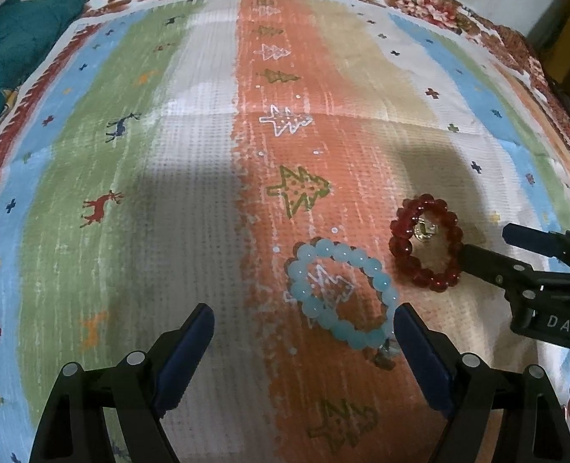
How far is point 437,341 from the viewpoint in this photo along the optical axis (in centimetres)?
7.5

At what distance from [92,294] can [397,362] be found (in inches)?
7.46

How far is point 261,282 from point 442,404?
0.108 m

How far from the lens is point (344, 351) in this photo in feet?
0.425

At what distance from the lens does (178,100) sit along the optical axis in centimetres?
19.4

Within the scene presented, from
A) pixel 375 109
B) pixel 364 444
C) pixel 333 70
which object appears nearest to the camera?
pixel 364 444

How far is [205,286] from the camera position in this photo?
13.6cm

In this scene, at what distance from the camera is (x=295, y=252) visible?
151 millimetres

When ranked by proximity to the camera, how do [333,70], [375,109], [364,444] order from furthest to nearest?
[333,70] → [375,109] → [364,444]

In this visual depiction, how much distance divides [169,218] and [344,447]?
172 mm

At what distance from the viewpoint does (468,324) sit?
14.1 centimetres

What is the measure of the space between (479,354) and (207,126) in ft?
0.886

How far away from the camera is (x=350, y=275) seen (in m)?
0.149

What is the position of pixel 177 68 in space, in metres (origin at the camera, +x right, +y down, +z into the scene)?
(-0.115, -0.170, 0.216)

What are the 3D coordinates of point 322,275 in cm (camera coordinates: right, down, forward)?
(2.2, 2.6, 14.7)

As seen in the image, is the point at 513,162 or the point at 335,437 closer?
the point at 335,437

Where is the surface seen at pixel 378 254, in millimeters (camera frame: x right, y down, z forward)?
(60, 15, 157)

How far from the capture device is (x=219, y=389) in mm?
113

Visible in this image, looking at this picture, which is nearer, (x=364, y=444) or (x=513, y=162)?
(x=364, y=444)

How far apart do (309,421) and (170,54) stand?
1.197 ft

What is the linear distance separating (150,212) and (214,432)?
134mm

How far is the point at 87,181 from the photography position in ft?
0.504
